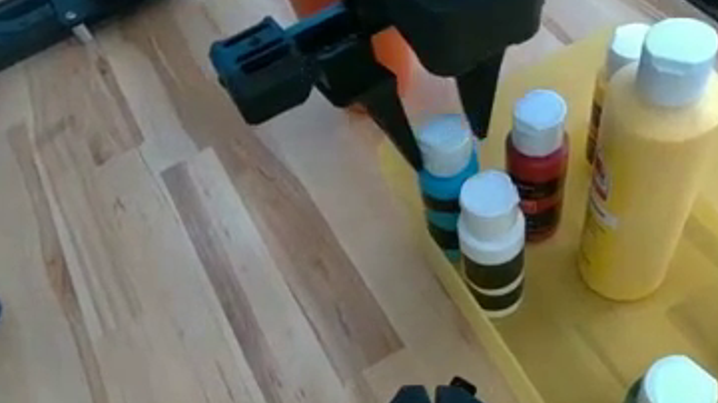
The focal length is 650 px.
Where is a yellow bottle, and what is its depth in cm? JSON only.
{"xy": [669, 90], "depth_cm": 25.0}
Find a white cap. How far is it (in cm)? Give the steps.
Position in the image: (681, 40)
Opposite edges: (665, 107), (688, 18)
Size in pixels = sqrt((688 - 665)^2 + (107 - 18)^2) = 92 px
True size ≈ 3.4 cm
Depth = focal length * true size / size in pixels = 650 * 3.4 / 92 = 24.0 cm
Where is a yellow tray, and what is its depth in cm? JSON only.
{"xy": [575, 346], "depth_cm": 36.6}
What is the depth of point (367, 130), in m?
0.475
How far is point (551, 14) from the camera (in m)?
0.502
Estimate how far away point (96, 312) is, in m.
0.439
